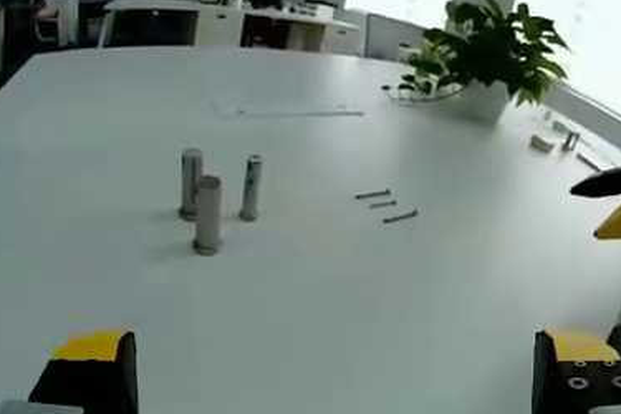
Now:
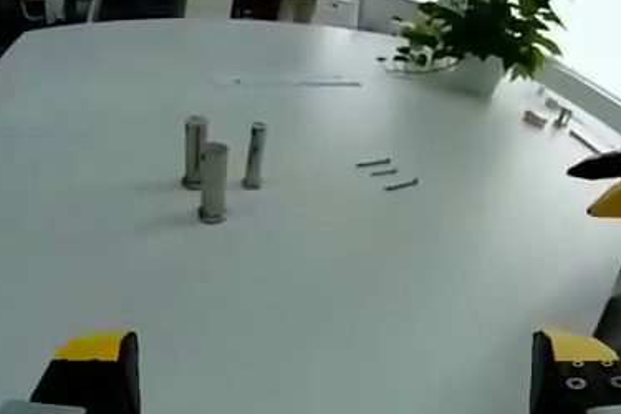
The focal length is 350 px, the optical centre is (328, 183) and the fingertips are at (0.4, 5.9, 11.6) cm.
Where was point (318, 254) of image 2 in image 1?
[312, 287]
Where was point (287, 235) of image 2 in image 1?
[281, 268]
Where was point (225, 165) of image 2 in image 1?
[218, 198]
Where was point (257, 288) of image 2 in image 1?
[249, 320]
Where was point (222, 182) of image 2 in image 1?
[216, 215]
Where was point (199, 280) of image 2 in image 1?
[193, 310]
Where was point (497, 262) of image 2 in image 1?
[501, 286]
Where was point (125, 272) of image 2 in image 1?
[121, 297]
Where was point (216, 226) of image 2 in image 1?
[210, 257]
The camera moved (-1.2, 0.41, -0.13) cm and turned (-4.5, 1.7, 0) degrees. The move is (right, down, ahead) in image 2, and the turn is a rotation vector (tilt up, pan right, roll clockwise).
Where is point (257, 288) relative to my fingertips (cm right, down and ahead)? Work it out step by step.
Same point in image 1: (249, 320)
Lens distortion: too large to triangulate
Estimated depth: about 23.4 cm
Right of the camera: about -5.0 cm
Down from the camera: about 7.4 cm
From the fingertips = (right, down, depth) - fingertips = (-5.0, 7.4, 23.4) - (0.4, 5.9, 11.6) = (-5.4, 1.5, 11.8) cm
Would closing now pinch that exact spot? no
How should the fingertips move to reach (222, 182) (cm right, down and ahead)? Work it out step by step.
Same point in image 1: (216, 215)
Lens distortion: too large to triangulate
Estimated depth: about 26.2 cm
Right of the camera: about -8.2 cm
Down from the camera: about 0.0 cm
From the fingertips = (right, down, depth) - fingertips = (-8.2, 0.0, 26.2) - (0.4, 5.9, 11.6) = (-8.6, -5.9, 14.6) cm
Would closing now pinch that exact spot? no
